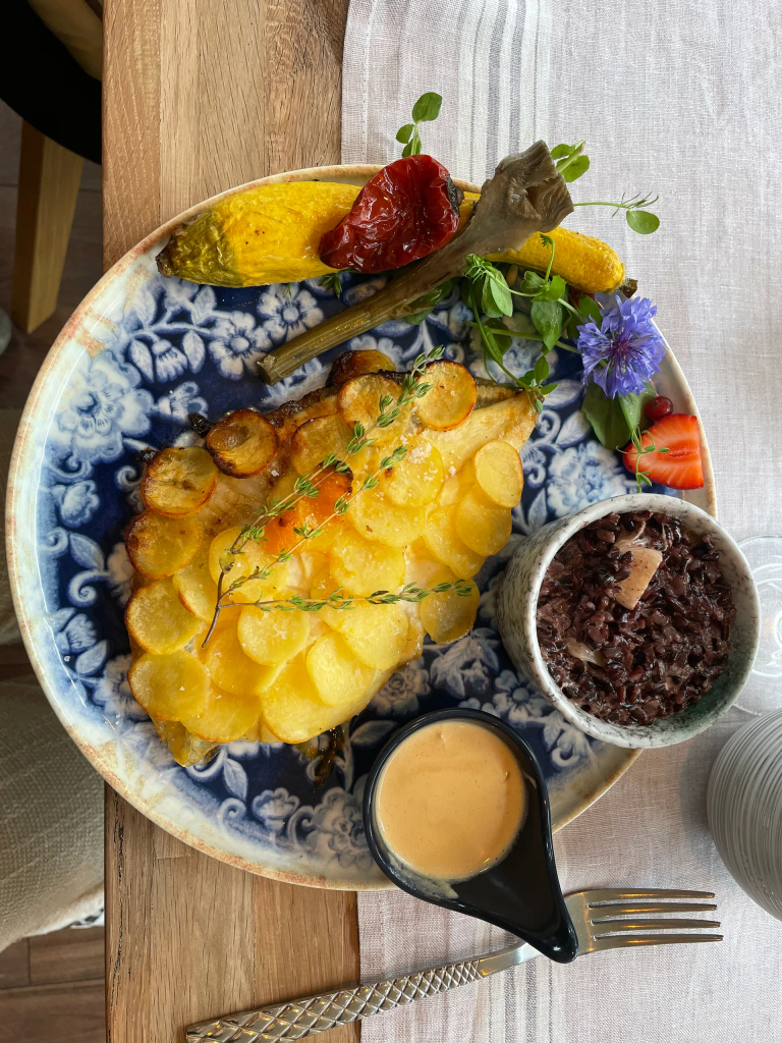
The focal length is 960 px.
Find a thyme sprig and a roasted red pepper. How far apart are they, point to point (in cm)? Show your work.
Thyme sprig: pixel (314, 483), depth ~ 35.9 cm
Roasted red pepper: pixel (395, 218), depth ~ 35.5 cm
Difference across the image ~ 10.2 cm
Depth difference = 35.9 - 35.5 = 0.4 cm
Distance = sqrt(difference across the image**2 + depth difference**2) = sqrt(10.2**2 + 0.4**2) = 10.2 cm
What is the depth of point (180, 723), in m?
0.361
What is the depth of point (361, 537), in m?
0.364
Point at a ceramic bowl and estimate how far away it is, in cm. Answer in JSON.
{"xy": [526, 628], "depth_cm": 34.2}
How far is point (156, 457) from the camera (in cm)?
36.2
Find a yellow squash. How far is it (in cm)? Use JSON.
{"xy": [317, 210], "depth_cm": 35.5}
